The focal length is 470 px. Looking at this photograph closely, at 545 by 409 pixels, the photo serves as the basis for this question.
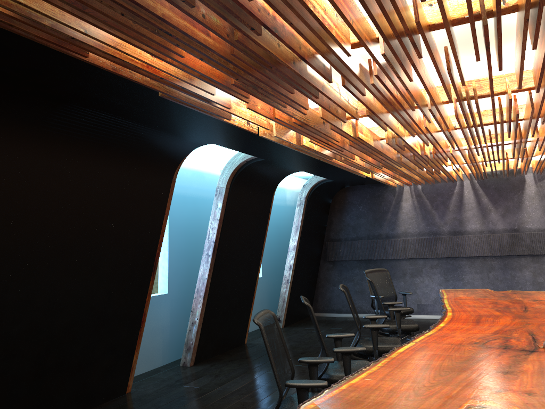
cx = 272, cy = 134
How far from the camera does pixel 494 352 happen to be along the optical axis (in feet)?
12.2

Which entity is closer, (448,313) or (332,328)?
(448,313)

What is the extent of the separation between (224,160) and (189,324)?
3493mm

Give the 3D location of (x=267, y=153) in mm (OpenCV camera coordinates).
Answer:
(-73, 270, 6756)

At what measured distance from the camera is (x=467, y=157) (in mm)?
7823

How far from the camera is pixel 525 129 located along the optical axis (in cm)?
574

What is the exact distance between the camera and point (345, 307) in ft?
36.4

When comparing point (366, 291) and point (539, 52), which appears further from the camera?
point (366, 291)

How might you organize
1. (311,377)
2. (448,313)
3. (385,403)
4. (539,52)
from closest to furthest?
(385,403)
(539,52)
(311,377)
(448,313)

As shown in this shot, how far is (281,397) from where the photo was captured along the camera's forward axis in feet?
10.7

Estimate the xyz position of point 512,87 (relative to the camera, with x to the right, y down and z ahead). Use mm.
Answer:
(2340, -457, 4555)

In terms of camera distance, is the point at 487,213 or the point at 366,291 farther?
the point at 366,291

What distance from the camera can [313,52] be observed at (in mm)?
3253

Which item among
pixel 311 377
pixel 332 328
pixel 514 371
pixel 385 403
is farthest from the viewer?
pixel 332 328

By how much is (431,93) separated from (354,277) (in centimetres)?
811

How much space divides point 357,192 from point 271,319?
8.02m

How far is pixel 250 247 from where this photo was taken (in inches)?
326

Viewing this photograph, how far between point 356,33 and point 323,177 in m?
6.95

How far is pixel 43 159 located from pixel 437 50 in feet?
12.0

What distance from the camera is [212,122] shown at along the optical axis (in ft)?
16.3

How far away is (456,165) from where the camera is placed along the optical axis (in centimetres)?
832

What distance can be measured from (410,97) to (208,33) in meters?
2.23

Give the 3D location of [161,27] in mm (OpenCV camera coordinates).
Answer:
(-600, -578, 2522)
